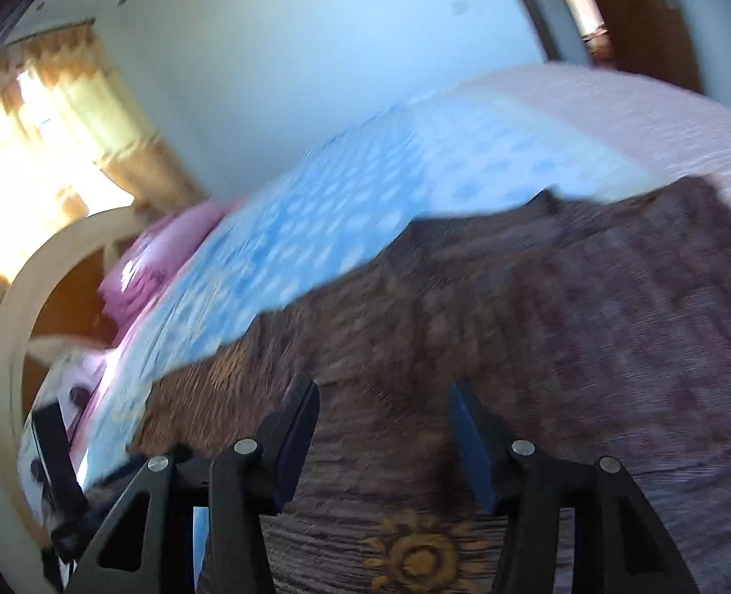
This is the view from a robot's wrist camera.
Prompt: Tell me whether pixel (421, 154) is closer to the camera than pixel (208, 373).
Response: no

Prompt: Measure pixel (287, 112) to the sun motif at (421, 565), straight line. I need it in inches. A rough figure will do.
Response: approx. 90 in

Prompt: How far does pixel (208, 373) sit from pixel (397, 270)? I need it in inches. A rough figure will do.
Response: approx. 8 in

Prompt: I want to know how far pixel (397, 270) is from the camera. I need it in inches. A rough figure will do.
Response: approx. 9 in

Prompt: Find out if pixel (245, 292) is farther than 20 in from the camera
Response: no

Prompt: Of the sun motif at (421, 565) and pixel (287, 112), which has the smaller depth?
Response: the sun motif at (421, 565)

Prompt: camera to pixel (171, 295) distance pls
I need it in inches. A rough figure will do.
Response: approx. 27 in

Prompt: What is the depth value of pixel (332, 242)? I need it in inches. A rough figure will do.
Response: approx. 13 in

